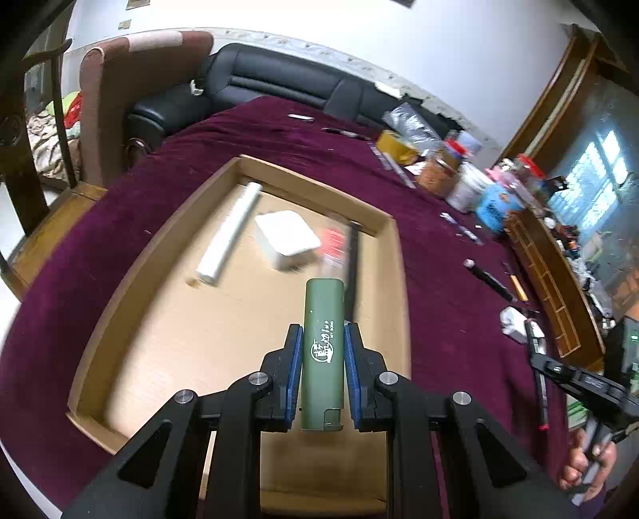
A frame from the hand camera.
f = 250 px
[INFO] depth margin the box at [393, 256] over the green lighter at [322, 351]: 146 mm
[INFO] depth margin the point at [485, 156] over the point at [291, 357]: 1382 mm
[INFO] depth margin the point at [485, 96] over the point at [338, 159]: 707 mm
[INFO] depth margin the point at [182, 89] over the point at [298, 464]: 818 mm
